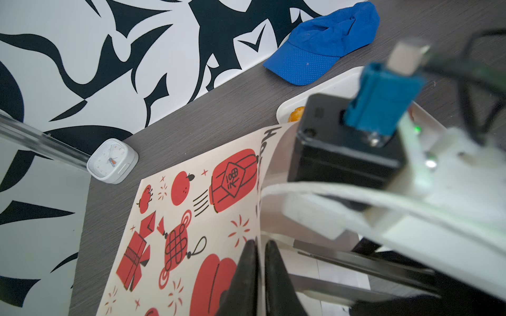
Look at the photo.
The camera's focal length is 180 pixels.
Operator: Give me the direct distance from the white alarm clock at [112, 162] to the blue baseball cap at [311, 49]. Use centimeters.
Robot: 53.1 centimetres
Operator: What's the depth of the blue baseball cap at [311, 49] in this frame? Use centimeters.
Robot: 40.5 centimetres
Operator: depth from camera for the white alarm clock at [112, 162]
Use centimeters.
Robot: 42.0 centimetres
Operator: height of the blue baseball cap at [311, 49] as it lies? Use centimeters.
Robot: 5.3 centimetres
